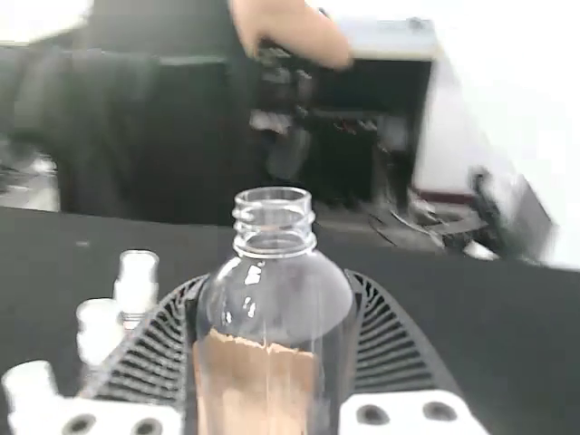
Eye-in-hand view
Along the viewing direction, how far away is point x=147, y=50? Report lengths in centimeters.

66.7 centimeters, roughly.

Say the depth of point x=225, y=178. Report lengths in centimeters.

Point x=225, y=178 sits about 76.3 centimeters away.

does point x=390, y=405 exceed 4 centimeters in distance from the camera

yep

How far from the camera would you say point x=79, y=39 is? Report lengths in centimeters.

Estimated at 66.2 centimeters.

